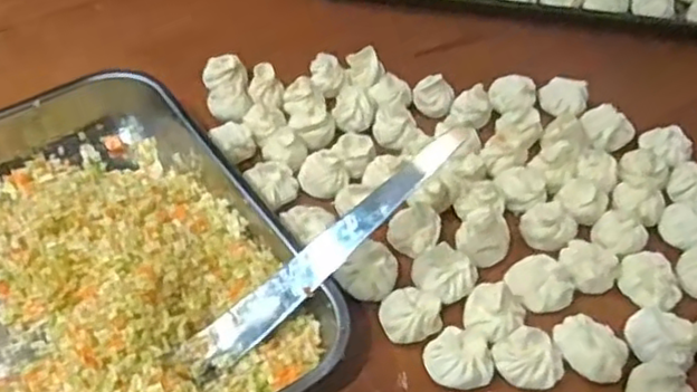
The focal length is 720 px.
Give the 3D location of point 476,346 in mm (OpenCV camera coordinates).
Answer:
(64, 76, 368)

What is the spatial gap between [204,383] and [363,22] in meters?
0.339

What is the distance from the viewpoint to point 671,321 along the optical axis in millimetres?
388

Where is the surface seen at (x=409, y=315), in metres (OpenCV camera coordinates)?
(0.031, 0.062, 0.376)

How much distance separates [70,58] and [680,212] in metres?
0.434

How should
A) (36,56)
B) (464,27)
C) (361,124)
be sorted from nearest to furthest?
(361,124) < (36,56) < (464,27)

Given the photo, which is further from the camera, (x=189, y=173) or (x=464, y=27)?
(x=464, y=27)

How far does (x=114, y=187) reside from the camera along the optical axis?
1.390 ft

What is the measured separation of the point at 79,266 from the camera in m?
0.385

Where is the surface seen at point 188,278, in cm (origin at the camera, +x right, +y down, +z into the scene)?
(-8.6, 4.4, 38.0)

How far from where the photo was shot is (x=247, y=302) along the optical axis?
0.367 meters

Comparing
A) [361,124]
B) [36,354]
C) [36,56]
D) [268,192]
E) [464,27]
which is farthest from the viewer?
[464,27]

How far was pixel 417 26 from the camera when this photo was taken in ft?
1.954

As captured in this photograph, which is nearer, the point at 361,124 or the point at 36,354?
the point at 36,354

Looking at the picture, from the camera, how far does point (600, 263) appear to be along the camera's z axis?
404mm

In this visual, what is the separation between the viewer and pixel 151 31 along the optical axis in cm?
56.2

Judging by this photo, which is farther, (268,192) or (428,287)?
(268,192)

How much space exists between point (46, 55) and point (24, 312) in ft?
0.785

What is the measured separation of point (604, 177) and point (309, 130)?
0.183 meters

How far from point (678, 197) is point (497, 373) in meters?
0.173

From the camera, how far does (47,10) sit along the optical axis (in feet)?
1.875

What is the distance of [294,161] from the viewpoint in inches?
17.72

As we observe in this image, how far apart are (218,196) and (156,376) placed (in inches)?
5.12
